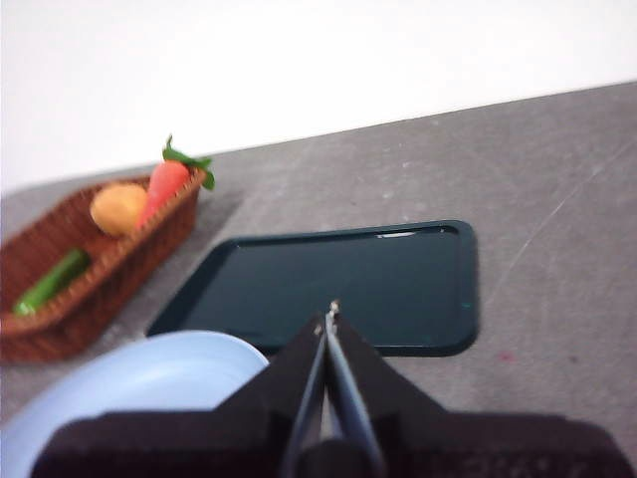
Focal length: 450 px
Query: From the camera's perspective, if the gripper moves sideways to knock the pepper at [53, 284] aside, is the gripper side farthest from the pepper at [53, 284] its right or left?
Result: right
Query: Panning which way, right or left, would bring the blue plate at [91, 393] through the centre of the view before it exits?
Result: left
